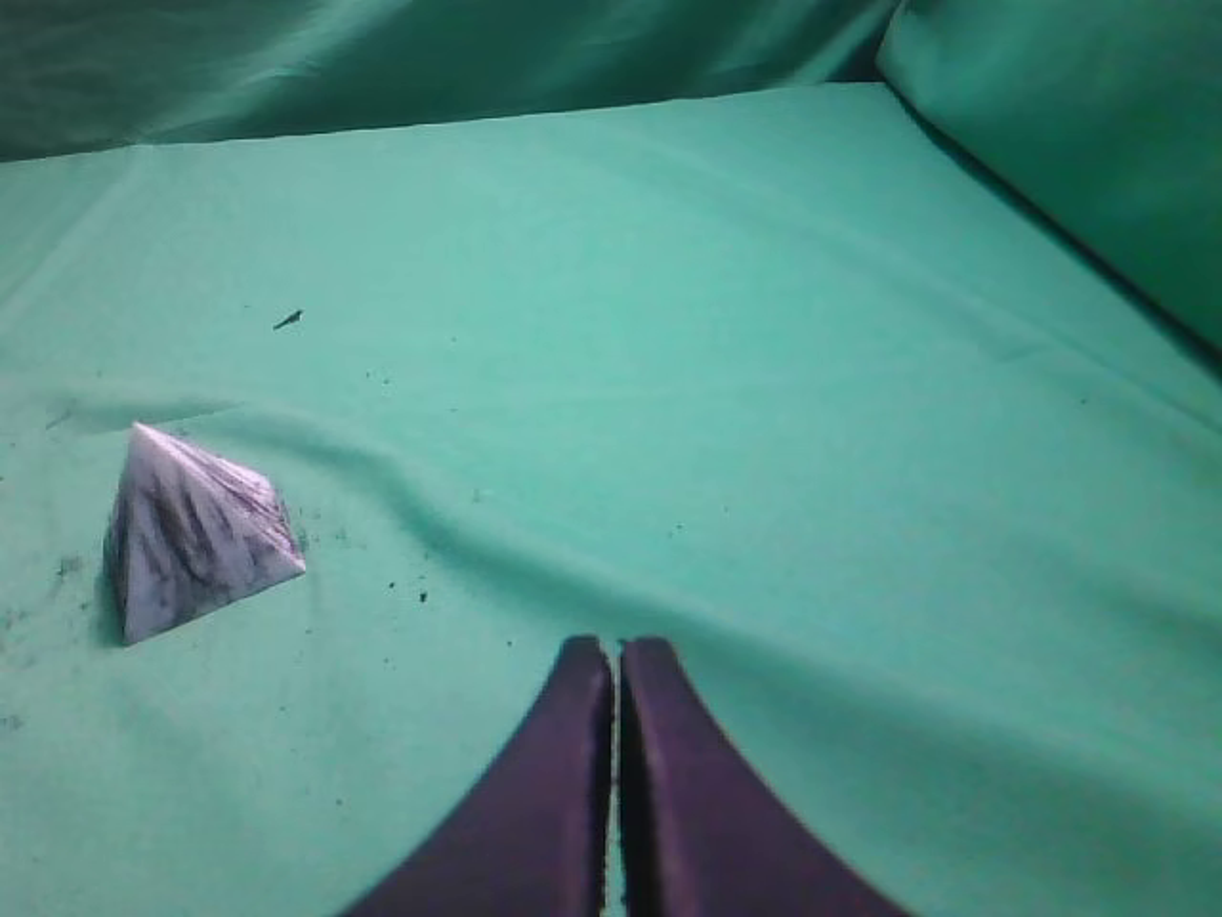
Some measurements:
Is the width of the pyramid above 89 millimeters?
No
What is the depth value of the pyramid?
315 millimeters
